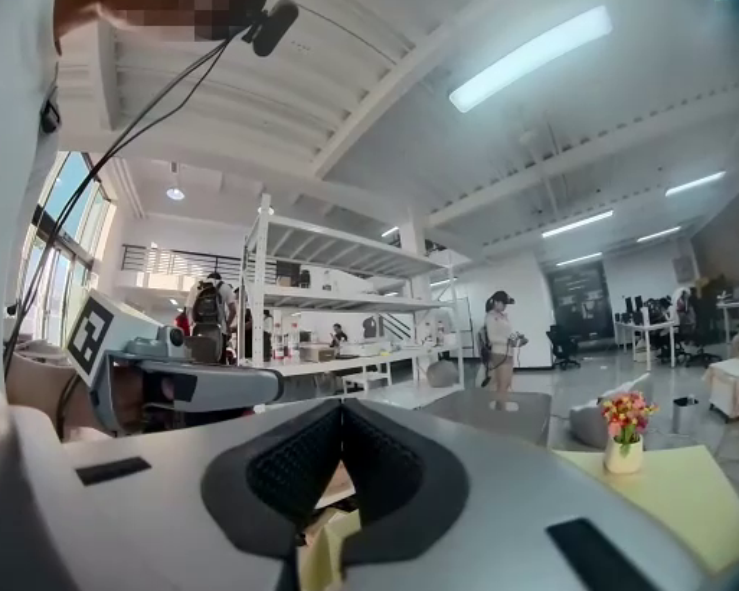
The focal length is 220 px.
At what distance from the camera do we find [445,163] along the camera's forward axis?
2.289m

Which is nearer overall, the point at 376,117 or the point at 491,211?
the point at 376,117

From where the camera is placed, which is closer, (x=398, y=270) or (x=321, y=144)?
(x=321, y=144)

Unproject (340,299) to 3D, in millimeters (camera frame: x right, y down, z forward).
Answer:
(-199, 25, 1485)

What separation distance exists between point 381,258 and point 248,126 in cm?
181.2

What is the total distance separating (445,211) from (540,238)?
253.5cm

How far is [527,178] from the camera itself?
2.280m

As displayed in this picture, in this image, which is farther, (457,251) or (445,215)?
(457,251)

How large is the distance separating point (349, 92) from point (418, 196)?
180.8cm

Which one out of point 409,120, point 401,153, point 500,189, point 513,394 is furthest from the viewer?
point 500,189

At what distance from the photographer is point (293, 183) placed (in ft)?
6.681

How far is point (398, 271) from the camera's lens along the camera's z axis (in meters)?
2.581

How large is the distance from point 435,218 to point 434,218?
0.091ft

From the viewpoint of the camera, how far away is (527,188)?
2.351 meters

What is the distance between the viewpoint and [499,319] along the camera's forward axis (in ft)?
7.995

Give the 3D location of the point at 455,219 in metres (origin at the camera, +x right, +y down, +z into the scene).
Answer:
(1.371, -1.173, 3.228)

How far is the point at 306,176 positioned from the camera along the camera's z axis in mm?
1987

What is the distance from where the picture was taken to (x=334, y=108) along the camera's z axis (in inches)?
59.79

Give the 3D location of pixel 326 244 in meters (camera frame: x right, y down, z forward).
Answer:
(-0.344, -0.414, 1.688)

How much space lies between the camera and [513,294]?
548.2 centimetres

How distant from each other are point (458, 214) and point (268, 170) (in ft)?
8.694

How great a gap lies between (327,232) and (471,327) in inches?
232.06

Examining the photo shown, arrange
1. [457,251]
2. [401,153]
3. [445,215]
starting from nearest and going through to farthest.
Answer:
[401,153]
[445,215]
[457,251]
